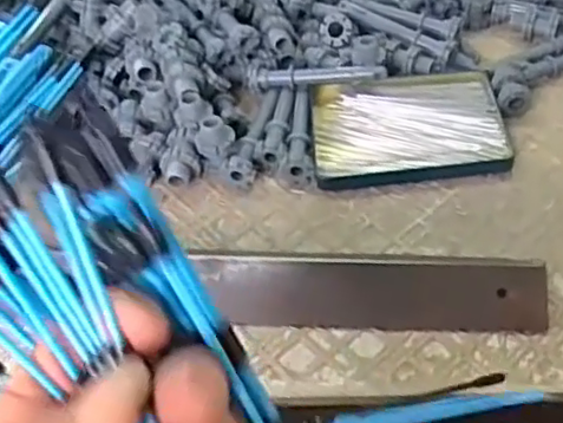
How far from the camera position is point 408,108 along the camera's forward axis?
0.48 metres

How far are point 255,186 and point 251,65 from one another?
10.2cm

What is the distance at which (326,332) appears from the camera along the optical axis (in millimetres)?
376

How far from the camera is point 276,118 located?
478 millimetres

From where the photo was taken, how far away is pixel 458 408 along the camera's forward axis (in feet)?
0.88

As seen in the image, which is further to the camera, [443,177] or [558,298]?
[443,177]

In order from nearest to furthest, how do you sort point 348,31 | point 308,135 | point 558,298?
point 558,298 < point 308,135 < point 348,31

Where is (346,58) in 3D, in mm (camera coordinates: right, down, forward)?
(47, -110, 498)

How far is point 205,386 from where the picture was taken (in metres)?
0.18

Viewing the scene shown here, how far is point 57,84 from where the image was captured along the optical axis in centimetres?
47.3

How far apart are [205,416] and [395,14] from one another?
39.7 centimetres

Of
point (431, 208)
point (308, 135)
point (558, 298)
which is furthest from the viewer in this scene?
point (308, 135)

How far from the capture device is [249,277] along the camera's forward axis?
384 millimetres

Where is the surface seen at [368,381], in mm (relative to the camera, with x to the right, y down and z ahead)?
(45, 85, 353)

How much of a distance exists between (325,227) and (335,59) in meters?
0.14

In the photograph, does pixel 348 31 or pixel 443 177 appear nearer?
pixel 443 177

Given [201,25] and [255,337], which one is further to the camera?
[201,25]

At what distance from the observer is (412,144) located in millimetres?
458

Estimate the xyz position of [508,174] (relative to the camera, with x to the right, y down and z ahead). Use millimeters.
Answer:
(145, -24, 429)

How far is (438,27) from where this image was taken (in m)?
0.50

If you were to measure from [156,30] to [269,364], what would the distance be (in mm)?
248

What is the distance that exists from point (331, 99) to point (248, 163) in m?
0.09

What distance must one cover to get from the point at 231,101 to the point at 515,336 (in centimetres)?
25.3
